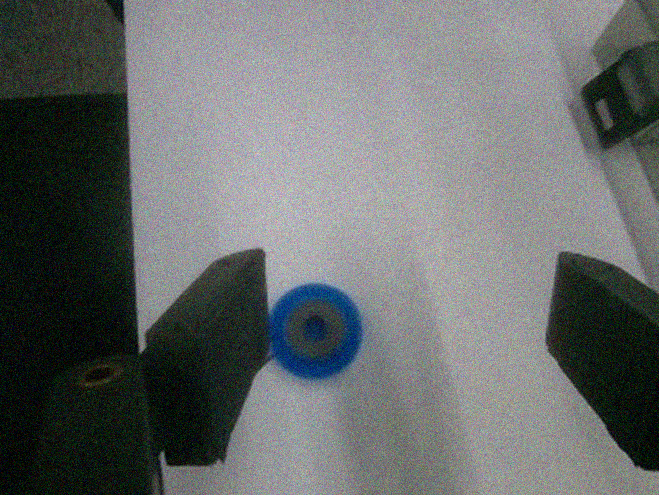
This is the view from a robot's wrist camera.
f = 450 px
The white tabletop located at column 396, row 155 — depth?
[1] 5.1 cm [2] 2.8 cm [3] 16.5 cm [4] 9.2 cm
[3]

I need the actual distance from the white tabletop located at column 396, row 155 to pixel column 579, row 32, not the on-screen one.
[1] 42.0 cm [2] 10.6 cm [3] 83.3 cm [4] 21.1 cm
[2]

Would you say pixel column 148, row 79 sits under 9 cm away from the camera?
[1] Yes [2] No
[2]

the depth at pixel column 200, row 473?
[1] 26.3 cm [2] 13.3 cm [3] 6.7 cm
[2]

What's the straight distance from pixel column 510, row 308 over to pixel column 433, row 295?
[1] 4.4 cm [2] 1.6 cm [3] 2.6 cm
[3]

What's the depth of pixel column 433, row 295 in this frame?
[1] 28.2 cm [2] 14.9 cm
[2]

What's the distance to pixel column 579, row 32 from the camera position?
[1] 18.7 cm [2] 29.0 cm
[1]

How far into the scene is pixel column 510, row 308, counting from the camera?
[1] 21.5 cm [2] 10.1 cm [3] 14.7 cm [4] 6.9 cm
[3]

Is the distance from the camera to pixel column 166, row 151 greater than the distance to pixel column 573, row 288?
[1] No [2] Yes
[2]

